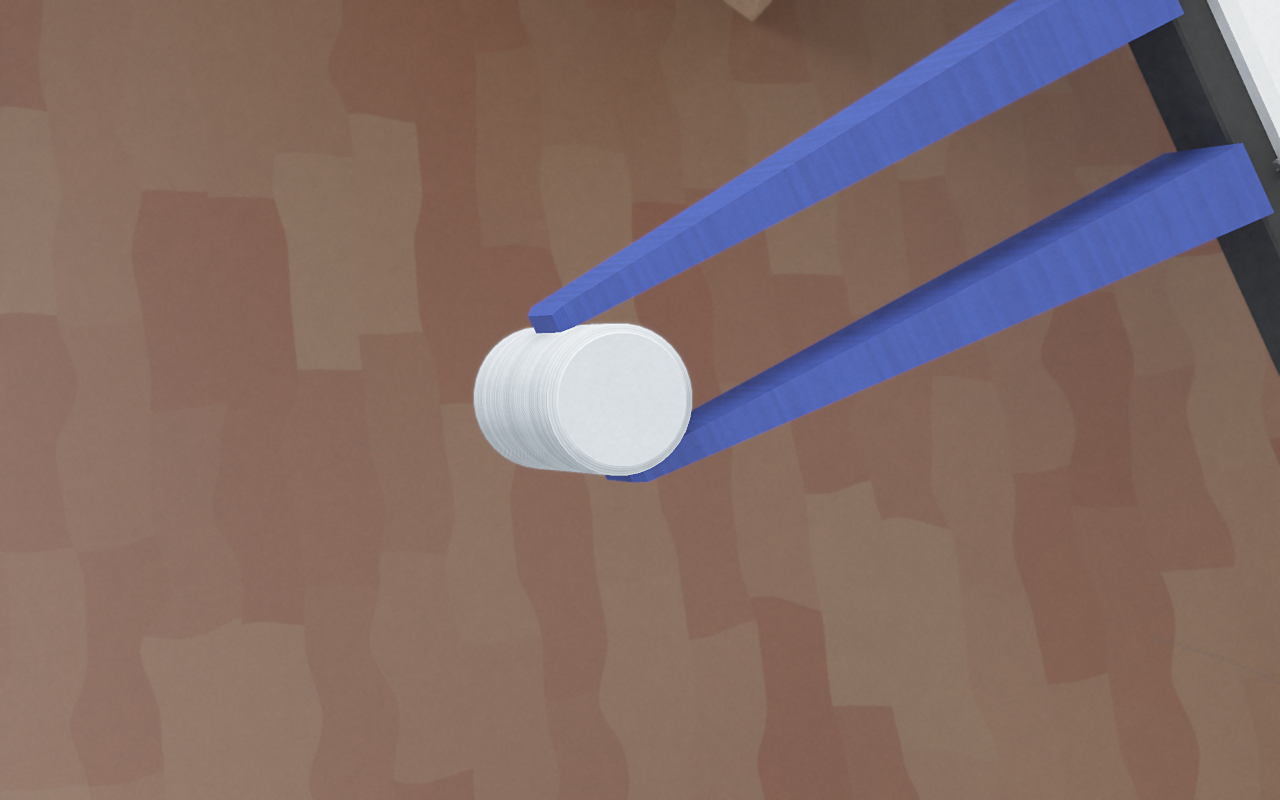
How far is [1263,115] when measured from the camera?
1.688ft

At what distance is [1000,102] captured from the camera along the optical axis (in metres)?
0.501

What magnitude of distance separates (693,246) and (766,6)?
9.75 inches

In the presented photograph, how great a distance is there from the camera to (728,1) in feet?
2.394

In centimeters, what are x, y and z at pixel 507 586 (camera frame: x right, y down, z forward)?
(-2.4, 3.4, 66.7)

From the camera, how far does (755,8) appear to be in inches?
28.56

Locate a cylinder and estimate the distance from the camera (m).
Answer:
(584,399), 0.475 m

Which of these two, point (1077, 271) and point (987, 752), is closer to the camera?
point (1077, 271)

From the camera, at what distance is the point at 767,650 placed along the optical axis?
26.34 inches

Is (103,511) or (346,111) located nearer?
(103,511)

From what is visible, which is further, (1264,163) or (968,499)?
(968,499)

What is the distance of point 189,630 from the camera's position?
65.3 cm

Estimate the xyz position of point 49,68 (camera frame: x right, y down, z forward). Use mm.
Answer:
(-111, -63, 700)

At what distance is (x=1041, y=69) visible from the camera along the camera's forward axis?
0.503m

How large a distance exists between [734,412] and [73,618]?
19.7 cm

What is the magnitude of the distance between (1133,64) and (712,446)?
0.272m

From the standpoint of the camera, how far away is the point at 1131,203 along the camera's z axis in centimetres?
50.6
